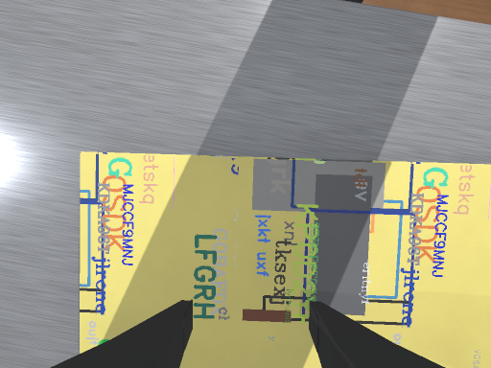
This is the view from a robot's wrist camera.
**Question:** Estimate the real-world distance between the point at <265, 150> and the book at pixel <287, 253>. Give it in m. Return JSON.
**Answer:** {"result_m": 0.063}

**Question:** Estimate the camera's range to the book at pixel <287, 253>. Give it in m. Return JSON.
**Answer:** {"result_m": 0.157}

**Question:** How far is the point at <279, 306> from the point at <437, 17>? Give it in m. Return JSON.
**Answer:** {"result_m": 0.194}

